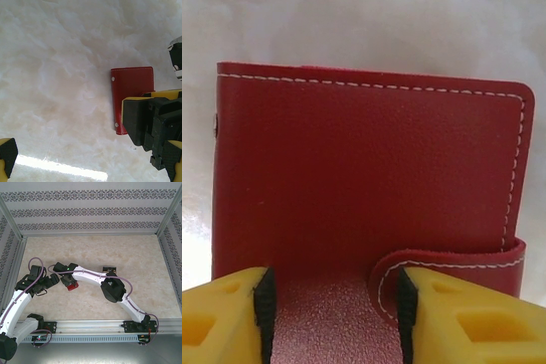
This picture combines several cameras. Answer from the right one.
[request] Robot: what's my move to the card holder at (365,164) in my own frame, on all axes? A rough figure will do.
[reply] right 0.01 m; up 0.03 m; forward 0.01 m
